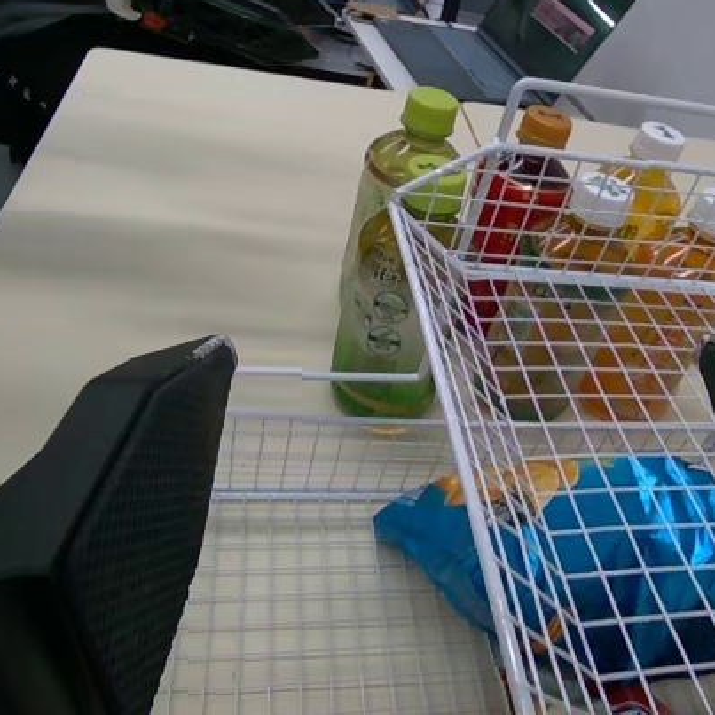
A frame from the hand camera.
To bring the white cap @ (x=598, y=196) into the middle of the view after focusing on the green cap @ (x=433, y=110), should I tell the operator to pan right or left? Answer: right
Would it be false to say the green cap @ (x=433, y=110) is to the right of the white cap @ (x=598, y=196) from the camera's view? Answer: yes
